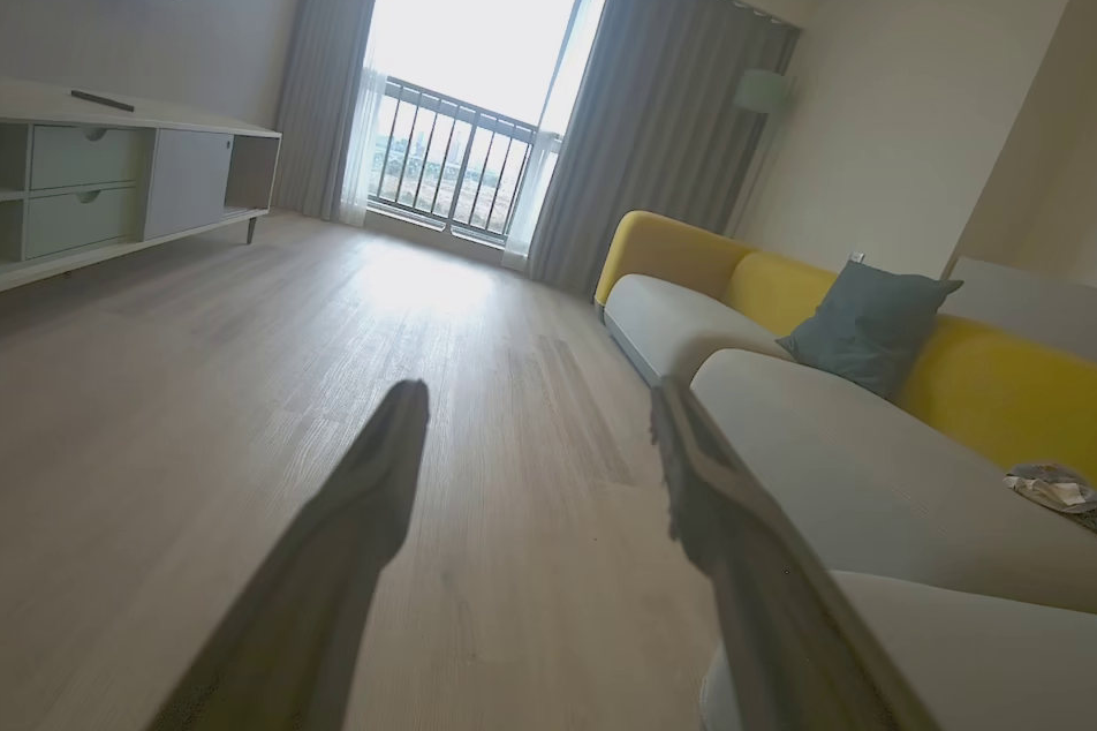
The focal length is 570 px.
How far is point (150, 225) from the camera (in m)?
1.569
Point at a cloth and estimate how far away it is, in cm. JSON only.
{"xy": [1049, 483], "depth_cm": 114.2}
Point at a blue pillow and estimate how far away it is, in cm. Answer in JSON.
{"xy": [864, 333], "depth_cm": 180.7}
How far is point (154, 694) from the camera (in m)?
0.605
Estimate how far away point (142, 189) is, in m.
1.500
